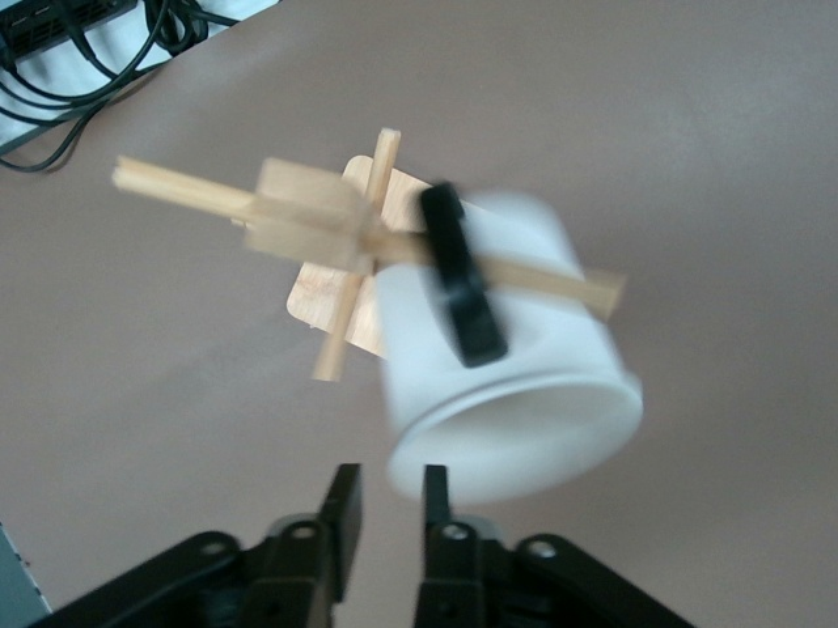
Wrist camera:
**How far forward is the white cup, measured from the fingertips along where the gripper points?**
5.2 cm

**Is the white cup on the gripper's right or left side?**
right

